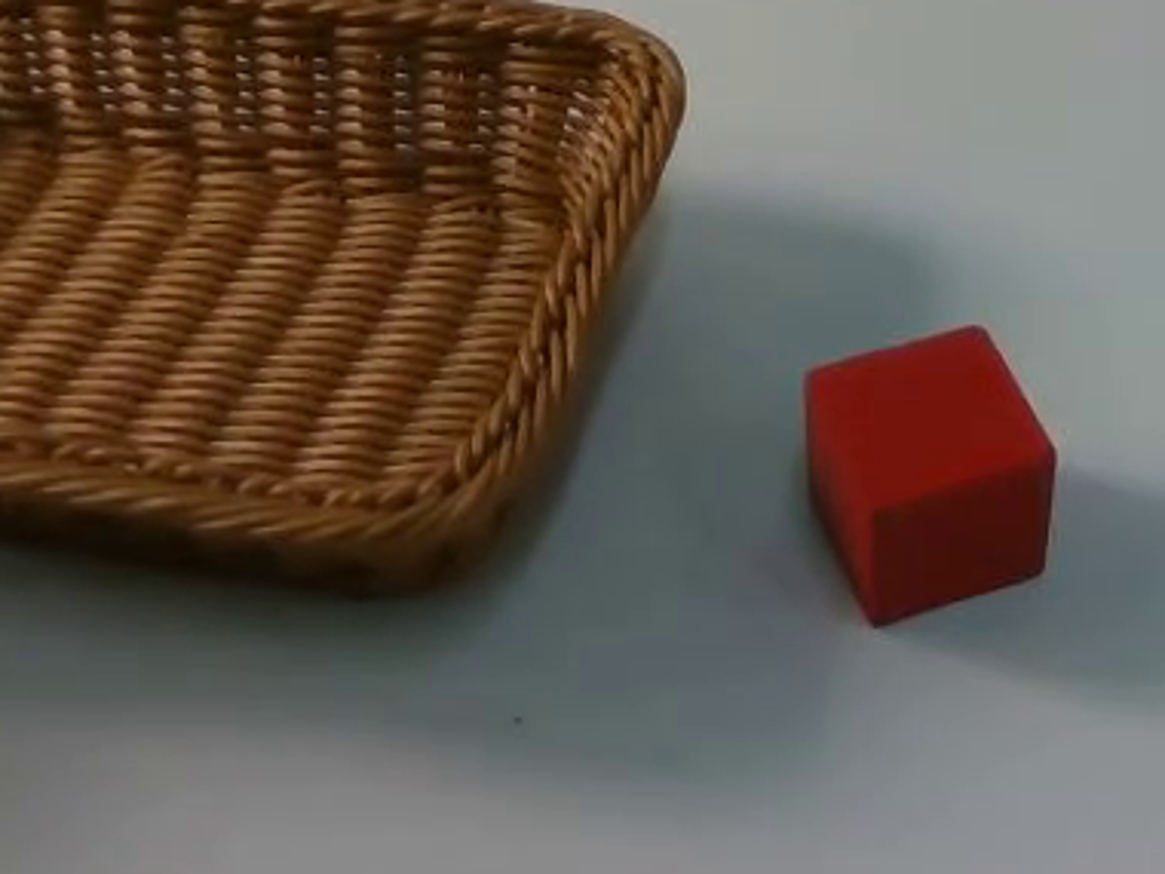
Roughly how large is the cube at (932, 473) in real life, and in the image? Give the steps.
Physical size: about 6.7 cm
Edge pixels: (893, 346), (971, 595)
Size in pixels = sqrt((971 - 893)^2 + (595 - 346)^2) = 261 px
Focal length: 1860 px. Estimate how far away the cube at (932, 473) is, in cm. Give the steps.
Distance from the camera = focal length * physical size / size in pixels = 1860 * 6.7 / 261 = 47.7 cm
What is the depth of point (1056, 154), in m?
0.598
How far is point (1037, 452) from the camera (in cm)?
45.0
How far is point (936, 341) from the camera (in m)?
0.476
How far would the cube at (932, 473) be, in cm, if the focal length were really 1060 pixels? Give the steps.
Distance from the camera = focal length * physical size / size in pixels = 1060 * 6.7 / 261 = 27.2 cm
